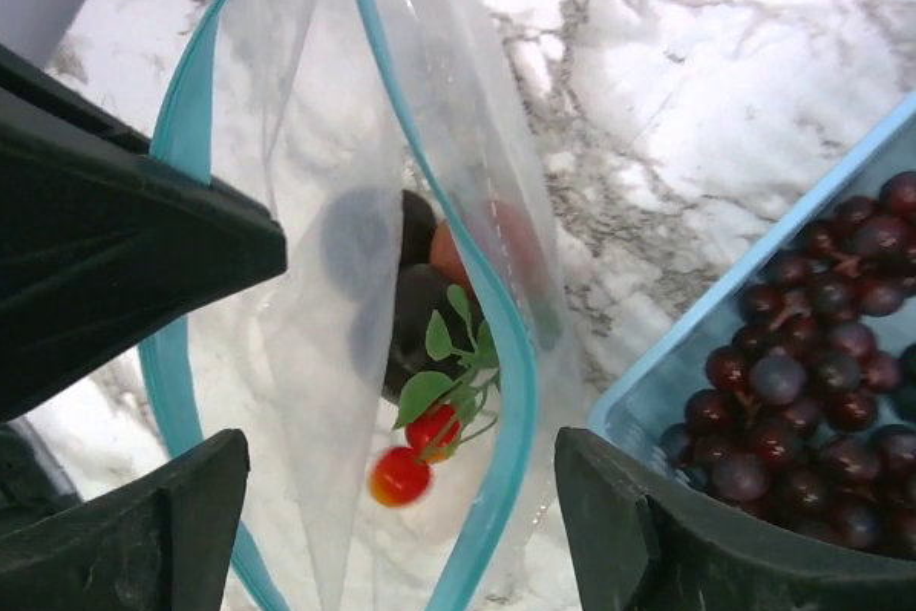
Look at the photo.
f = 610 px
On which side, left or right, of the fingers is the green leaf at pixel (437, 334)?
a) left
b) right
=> b
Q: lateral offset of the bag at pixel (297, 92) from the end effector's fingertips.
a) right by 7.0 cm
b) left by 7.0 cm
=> b
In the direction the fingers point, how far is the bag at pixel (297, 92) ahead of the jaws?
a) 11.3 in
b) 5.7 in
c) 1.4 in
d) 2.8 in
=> a
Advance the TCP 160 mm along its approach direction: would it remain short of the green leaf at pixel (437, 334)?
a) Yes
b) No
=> b
